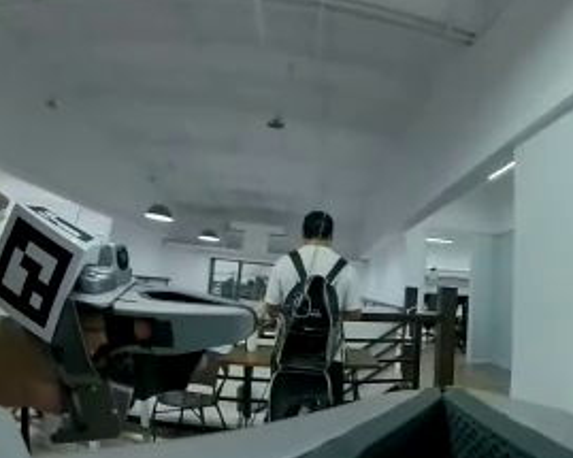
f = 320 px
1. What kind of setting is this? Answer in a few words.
Indoor room with a high ceiling
2. Give me the depth of the surface at (277,367).
1.66 meters.
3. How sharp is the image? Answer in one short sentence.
The image is rather soft and blurry, with little fine detail.
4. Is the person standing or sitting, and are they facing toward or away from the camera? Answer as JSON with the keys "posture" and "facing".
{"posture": "standing", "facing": "away"}
5. is the surface at (467,231) nearer to camera compared to the backpack at pixel (312,309)
Reply YES or NO.
NO.
